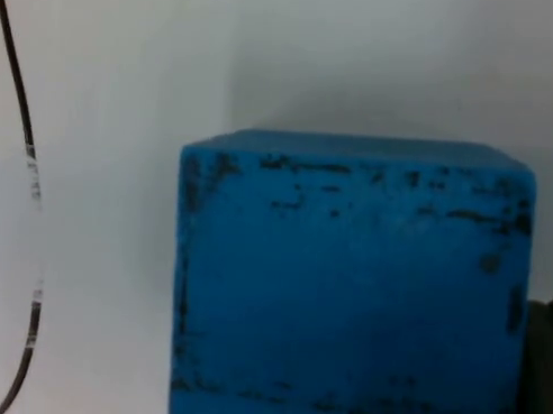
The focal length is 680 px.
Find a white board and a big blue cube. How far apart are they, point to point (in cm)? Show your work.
White board: pixel (316, 0), depth ≈ 14.6 cm
Big blue cube: pixel (354, 274), depth ≈ 9.6 cm
Gap in the image plane ≈ 5.0 cm
Depth gap = 14.6 - 9.6 = 5.0 cm
Distance = √(gap in the image plane² + depth gap²) = √(5.0² + 5.0²) = 7.1 cm
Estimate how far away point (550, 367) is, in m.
0.093
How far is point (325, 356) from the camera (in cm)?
9.8
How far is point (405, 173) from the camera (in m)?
0.094
